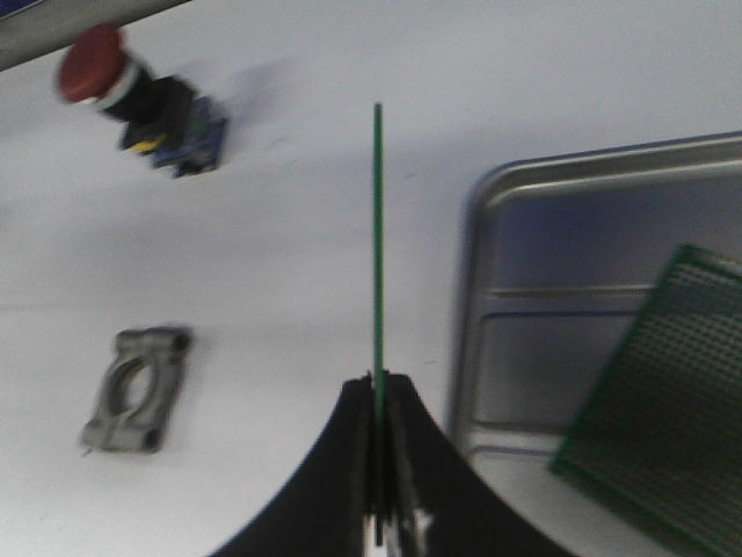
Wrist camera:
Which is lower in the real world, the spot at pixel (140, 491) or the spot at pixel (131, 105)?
spot at pixel (140, 491)
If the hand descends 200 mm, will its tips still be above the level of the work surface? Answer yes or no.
no
